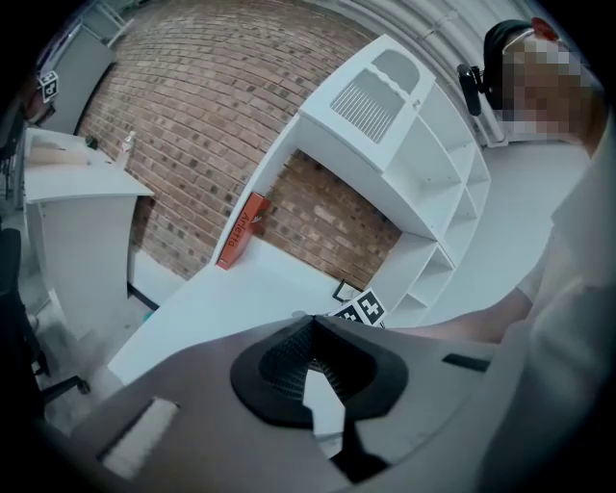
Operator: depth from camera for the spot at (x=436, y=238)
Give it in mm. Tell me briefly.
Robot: Relative to the camera, the spot at (x=436, y=238) sits at a depth of 511mm.
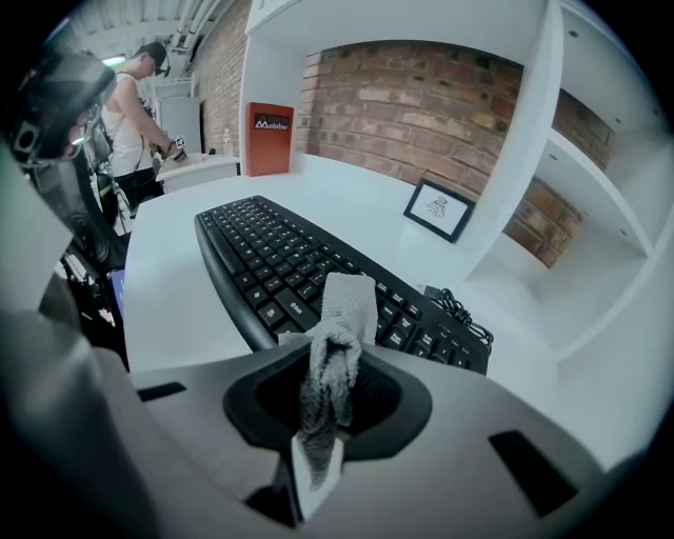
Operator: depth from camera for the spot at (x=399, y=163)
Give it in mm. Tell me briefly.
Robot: Relative to the camera, the spot at (x=399, y=163) sits at a depth of 443mm.
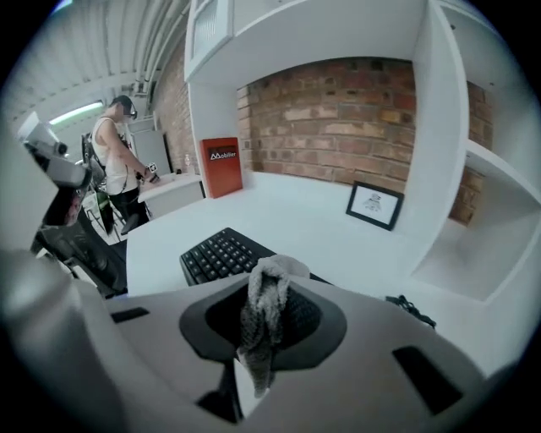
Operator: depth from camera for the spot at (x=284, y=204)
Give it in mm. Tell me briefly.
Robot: Relative to the camera, the spot at (x=284, y=204) sits at a depth of 471mm.
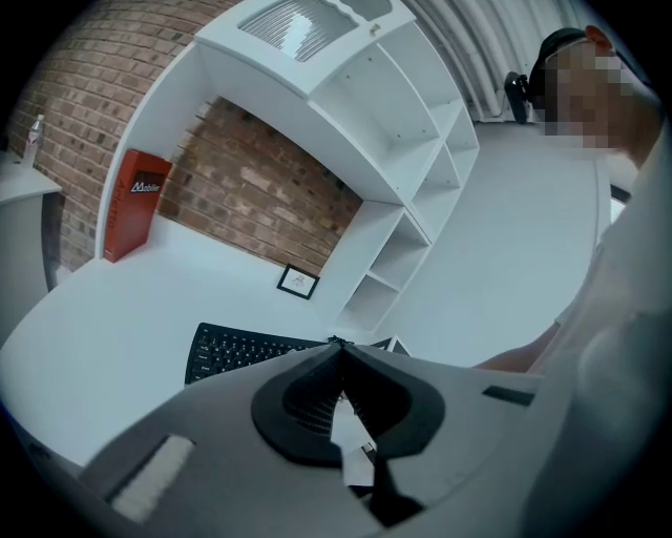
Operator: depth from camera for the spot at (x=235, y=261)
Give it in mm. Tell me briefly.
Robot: Relative to the camera, the spot at (x=235, y=261) sits at a depth of 518mm.
